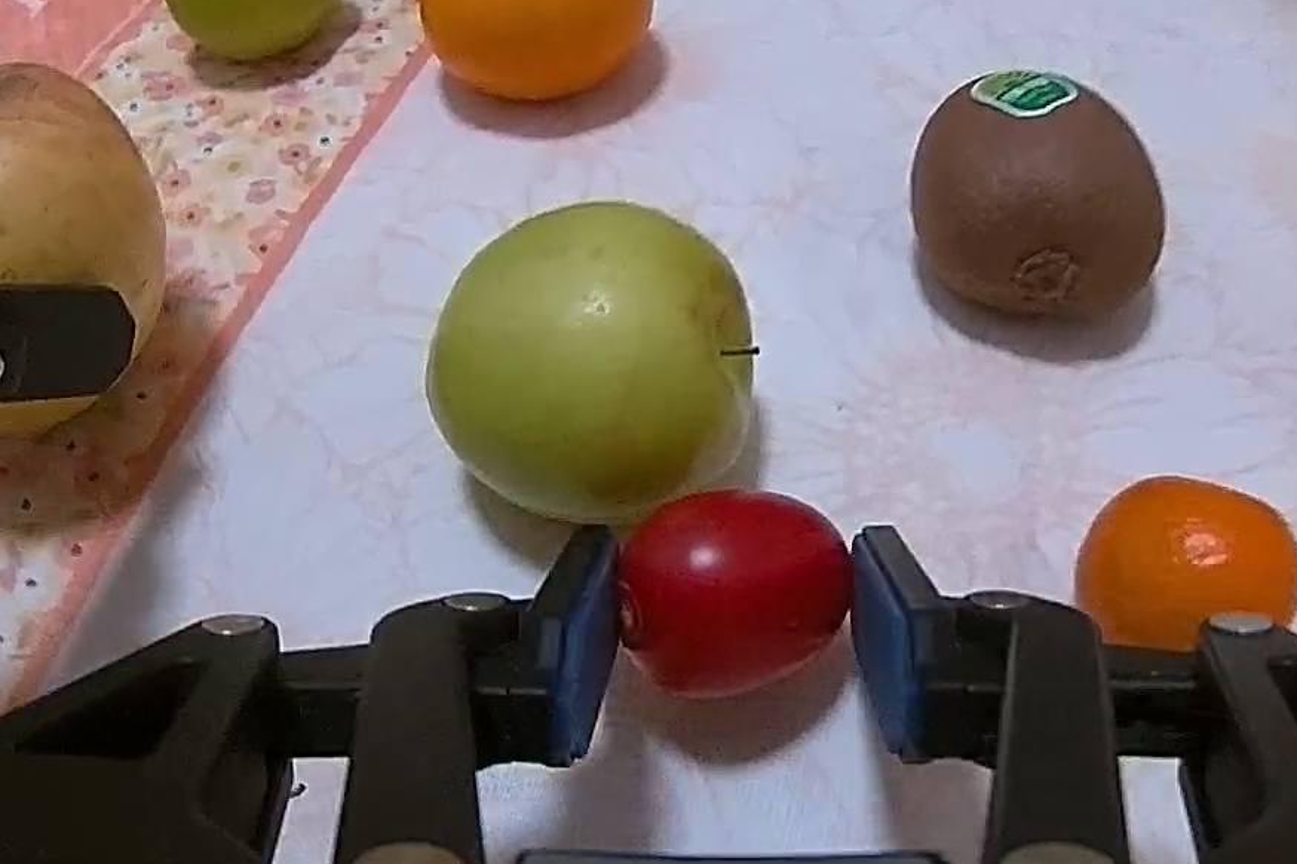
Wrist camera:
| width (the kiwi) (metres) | 0.051 |
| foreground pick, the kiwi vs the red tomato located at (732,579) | red tomato |
